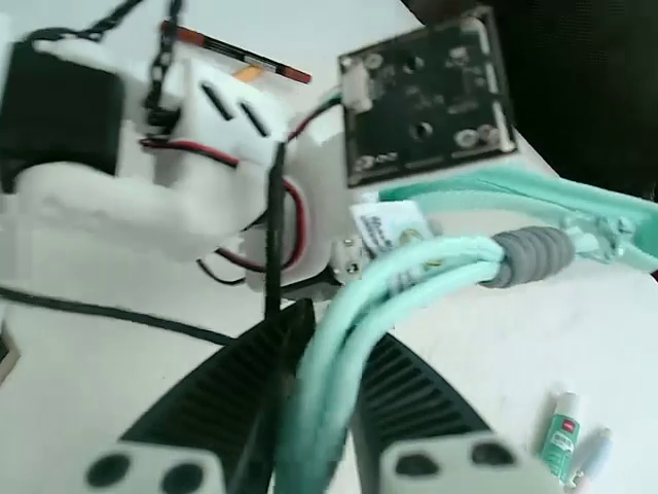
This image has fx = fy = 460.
the spot at 449,367 depth (from camera): 37.7 centimetres
the spot at 73,422 depth (from camera): 27.2 centimetres
the spot at 519,396 depth (from camera): 38.9 centimetres
